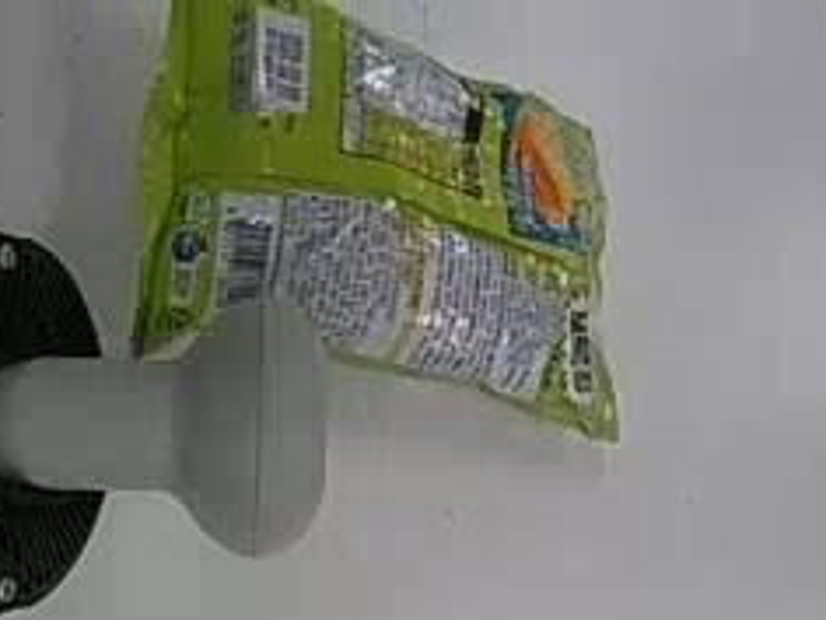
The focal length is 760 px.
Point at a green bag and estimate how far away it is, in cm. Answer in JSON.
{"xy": [369, 183], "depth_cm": 27.7}
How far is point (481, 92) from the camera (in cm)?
31.4
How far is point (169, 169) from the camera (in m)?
0.271
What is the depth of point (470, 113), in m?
0.307
